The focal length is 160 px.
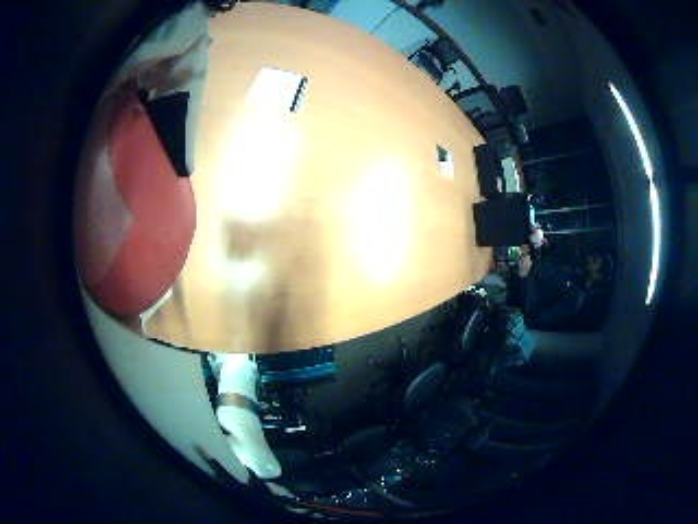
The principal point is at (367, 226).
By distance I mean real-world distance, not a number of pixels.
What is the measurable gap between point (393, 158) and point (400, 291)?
465mm

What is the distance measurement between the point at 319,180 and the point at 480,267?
1137 mm

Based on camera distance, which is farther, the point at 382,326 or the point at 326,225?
the point at 382,326

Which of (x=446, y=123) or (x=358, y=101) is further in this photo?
(x=446, y=123)

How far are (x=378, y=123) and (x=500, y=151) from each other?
3.121m

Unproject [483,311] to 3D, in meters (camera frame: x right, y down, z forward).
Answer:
(1.257, 0.960, 1.433)

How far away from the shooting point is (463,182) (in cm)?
87.1

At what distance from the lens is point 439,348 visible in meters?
1.948

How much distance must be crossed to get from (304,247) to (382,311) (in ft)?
1.049

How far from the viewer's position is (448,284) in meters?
0.708

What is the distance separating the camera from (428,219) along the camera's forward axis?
641 millimetres

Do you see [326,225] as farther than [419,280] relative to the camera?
No

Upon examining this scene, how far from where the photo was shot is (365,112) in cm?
49.5

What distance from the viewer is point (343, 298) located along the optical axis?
416 mm

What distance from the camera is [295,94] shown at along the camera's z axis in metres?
0.360

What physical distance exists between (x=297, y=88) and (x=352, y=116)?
0.633ft

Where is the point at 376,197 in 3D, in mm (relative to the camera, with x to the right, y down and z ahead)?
(21, -82, 496)

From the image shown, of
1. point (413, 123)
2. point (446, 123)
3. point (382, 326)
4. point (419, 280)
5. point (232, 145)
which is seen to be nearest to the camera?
point (232, 145)

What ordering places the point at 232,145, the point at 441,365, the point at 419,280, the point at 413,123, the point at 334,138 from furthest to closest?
the point at 441,365, the point at 413,123, the point at 419,280, the point at 334,138, the point at 232,145

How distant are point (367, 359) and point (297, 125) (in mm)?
1812

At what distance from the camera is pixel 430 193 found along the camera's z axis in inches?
26.07

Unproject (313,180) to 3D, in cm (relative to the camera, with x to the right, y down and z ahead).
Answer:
(-14.2, -11.1, 38.9)

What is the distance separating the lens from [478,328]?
1.416 meters
